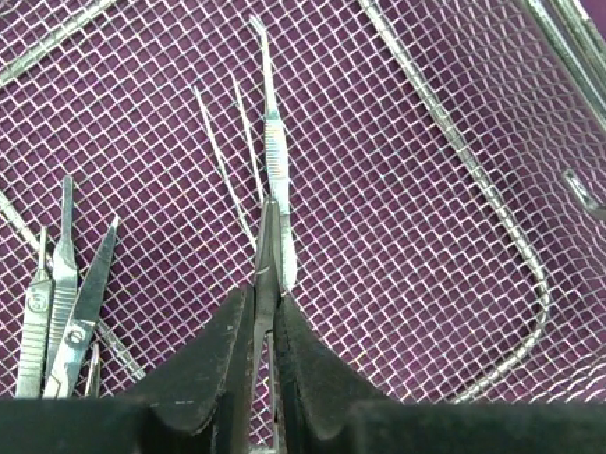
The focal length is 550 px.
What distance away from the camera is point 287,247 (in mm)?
209

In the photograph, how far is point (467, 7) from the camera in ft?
0.596

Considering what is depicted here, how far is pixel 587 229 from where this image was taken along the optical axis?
0.205m

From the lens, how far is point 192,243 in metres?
0.208

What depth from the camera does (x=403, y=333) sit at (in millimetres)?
226

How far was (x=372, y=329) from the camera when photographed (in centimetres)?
22.4

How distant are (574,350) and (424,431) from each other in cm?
22.7

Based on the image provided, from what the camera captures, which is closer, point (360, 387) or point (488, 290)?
point (360, 387)

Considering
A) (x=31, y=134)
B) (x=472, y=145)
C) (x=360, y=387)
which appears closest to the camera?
(x=360, y=387)

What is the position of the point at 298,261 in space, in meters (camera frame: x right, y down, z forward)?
(-0.002, 0.013, 0.214)

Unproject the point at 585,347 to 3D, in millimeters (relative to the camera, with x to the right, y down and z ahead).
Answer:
(117, 50, 232)

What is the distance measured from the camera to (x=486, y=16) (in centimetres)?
17.4

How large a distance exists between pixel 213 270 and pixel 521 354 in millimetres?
132

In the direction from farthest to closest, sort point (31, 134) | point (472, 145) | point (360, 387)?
point (472, 145) > point (31, 134) > point (360, 387)

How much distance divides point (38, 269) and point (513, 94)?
18.0 cm

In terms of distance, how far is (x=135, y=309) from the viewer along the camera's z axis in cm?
20.7

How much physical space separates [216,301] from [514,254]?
0.398 ft

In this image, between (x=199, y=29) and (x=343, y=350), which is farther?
(x=343, y=350)

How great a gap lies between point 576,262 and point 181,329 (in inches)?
6.31

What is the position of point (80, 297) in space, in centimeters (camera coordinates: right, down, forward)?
(-8.4, 2.6, 20.0)

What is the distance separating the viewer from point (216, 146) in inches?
7.80

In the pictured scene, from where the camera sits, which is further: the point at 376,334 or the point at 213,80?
the point at 376,334

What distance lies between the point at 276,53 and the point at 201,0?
0.033 metres
